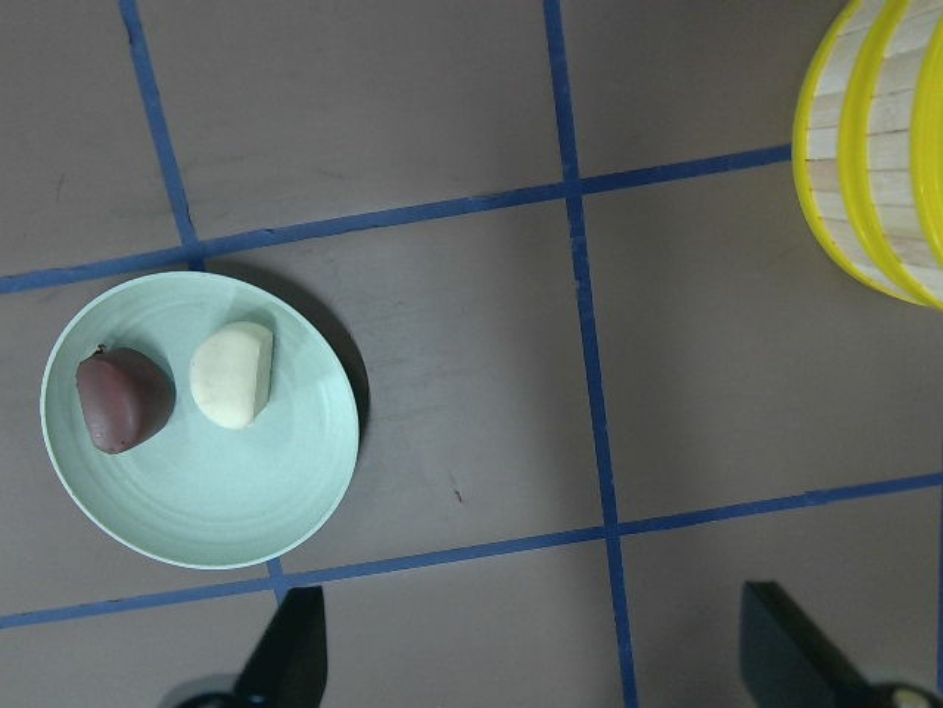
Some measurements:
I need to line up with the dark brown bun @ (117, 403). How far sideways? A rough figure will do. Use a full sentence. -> Relative to the jaws, the side-to-side position of the dark brown bun @ (117, 403) is 23 cm left.
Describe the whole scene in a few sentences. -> A round pale green plate sits on a grey surface marked with a grid of blue lines, holding a dark reddish-brown item and a cream-white one. A round yellow and white object, like a basket, is partly visible at the top right. Dark gripper fingers show at the bottom edge.
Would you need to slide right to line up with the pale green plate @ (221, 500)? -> no
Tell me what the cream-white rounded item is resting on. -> It is resting on the pale green plate.
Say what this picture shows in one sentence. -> It shows a pale green plate with two rounded items on a blue-lined grey surface, with part of a yellow and white basket-like object at the top right.
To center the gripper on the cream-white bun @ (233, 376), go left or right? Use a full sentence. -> From the hand's current position, the cream-white bun @ (233, 376) is to the left.
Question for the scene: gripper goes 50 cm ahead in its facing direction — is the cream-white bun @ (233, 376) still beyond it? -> no
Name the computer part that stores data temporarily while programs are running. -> RAM (random-access memory)
